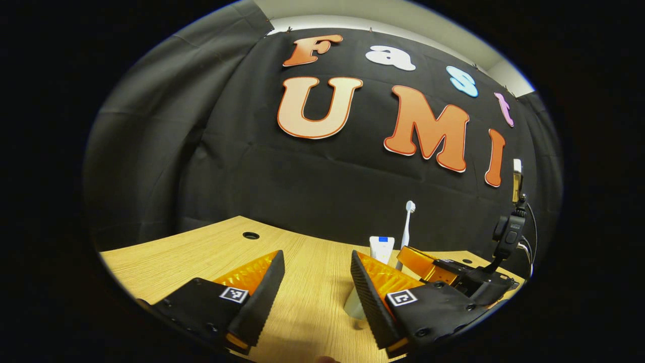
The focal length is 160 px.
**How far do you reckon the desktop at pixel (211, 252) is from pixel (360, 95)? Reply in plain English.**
Around 0.825 m, point to point.

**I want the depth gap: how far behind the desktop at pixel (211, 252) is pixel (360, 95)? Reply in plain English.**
About 0.236 m.

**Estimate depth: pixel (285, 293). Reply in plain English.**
Close to 0.269 m.

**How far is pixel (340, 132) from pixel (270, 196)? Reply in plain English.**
It's about 0.410 m.

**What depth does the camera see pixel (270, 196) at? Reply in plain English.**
Approximately 0.647 m.

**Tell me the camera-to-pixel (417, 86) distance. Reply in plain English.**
About 0.529 m.

